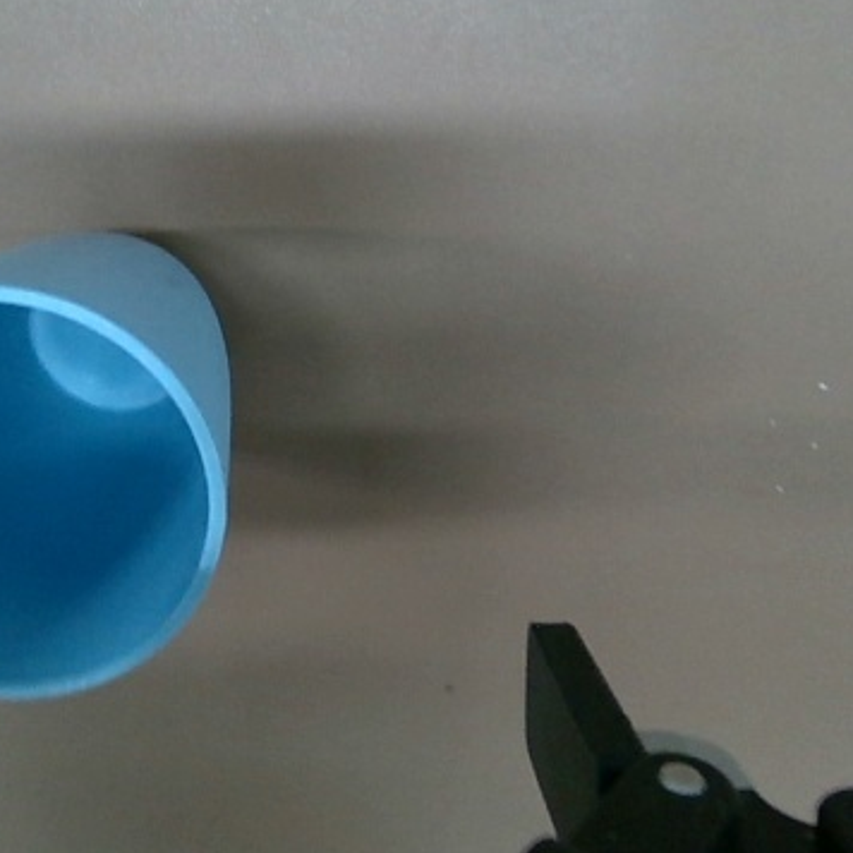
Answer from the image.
Moving straight along its axis, the tool tip reaches the level of the blue cup after 79 millimeters.
In this camera frame, the fingers aim at the blue cup once they move up.
In the photo, the blue cup is found to the left of the gripper.
